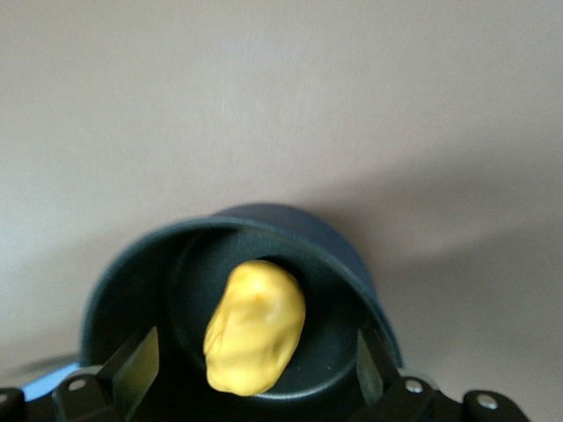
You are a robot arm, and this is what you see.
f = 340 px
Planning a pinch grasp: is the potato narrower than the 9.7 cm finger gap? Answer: yes
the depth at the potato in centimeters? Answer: 18.8
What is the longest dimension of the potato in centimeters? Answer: 7.5
